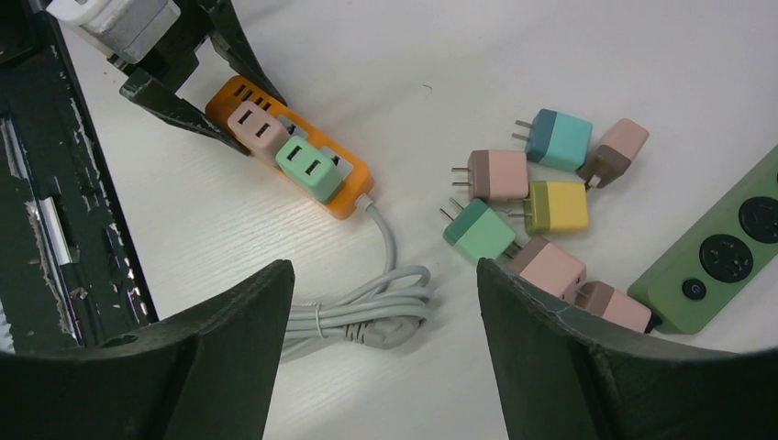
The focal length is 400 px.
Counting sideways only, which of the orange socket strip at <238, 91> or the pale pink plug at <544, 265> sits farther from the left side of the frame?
the pale pink plug
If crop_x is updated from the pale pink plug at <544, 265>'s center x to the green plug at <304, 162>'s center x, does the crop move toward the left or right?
left
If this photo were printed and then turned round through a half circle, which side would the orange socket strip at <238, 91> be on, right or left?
right
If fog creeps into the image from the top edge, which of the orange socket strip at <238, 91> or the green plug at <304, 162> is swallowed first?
the orange socket strip
